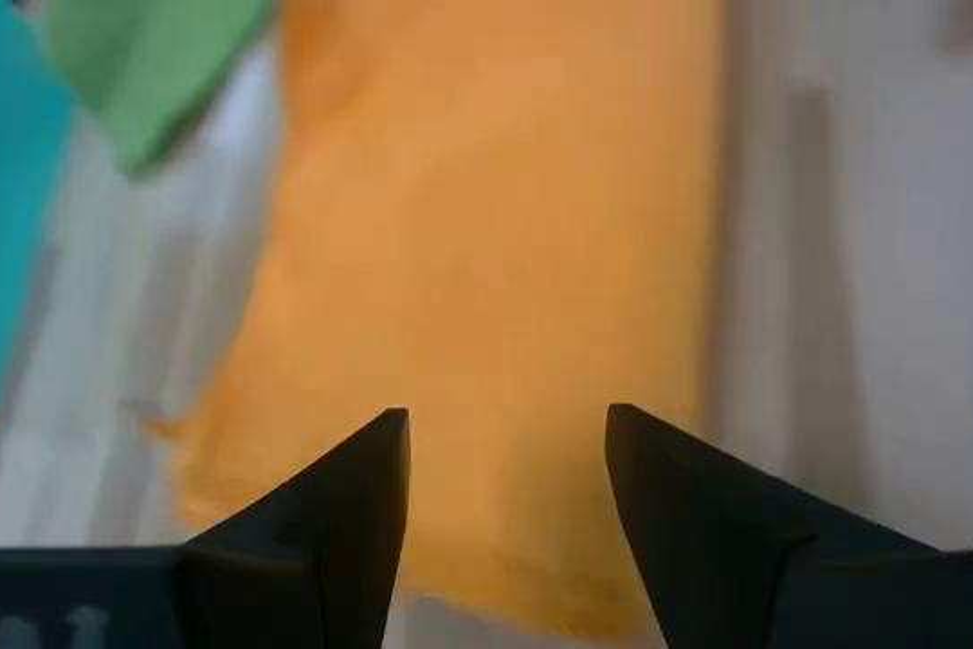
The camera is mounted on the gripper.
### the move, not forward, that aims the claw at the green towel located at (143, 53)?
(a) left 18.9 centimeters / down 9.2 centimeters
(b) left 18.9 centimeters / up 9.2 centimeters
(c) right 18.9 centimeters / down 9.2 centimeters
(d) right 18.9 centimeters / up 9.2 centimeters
(b) left 18.9 centimeters / up 9.2 centimeters

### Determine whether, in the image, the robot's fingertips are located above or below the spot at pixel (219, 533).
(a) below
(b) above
(b) above

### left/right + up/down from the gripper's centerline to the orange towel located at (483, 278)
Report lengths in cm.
left 0.0 centimeters / up 1.1 centimeters

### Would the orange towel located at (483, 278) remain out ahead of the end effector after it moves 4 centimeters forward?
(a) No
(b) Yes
(b) Yes

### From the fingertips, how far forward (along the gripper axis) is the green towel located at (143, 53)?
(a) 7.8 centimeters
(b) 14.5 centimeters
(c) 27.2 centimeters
(c) 27.2 centimeters

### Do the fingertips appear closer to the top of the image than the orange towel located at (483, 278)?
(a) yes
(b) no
(b) no

